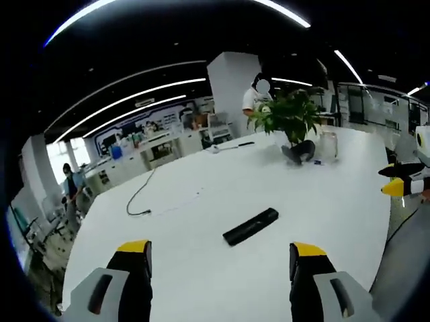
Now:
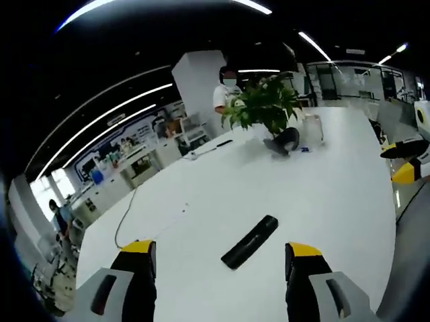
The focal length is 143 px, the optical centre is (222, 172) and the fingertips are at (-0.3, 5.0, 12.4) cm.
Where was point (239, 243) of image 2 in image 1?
[241, 225]
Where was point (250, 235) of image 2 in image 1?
[252, 220]
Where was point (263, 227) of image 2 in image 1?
[265, 217]
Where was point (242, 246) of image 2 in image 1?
[244, 228]
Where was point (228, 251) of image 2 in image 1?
[230, 230]
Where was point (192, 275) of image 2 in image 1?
[193, 246]
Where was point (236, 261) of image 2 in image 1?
[237, 238]
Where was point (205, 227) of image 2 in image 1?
[214, 209]
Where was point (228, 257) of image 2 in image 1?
[229, 235]
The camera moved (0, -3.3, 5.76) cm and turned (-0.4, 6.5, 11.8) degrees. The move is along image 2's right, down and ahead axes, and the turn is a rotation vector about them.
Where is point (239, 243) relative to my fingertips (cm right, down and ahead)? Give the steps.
Match in image 1: (241, 225)
Lens distortion: too large to triangulate
Depth by eye ≈ 27.4 cm
Right of the camera ≈ 3.7 cm
Down from the camera ≈ 15.1 cm
From the fingertips = (right, down, depth) - fingertips = (3.7, 15.1, 27.4) - (-0.3, 5.0, 12.4) = (4.0, 10.1, 15.0) cm
Between the fingers? no
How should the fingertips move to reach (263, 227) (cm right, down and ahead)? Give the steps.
Match in image 1: (265, 217)
Lens distortion: too large to triangulate
Depth by eye ≈ 28.6 cm
Right of the camera ≈ 9.1 cm
Down from the camera ≈ 12.1 cm
From the fingertips = (right, down, depth) - fingertips = (9.1, 12.1, 28.6) - (-0.3, 5.0, 12.4) = (9.4, 7.1, 16.2) cm
Between the fingers? no
